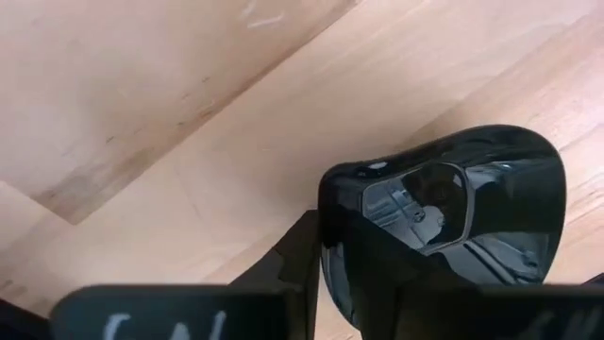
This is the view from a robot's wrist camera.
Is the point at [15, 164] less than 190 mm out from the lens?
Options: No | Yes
Yes
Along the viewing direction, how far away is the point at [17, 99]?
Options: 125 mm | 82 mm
82 mm
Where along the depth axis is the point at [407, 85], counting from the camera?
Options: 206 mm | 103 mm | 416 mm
103 mm
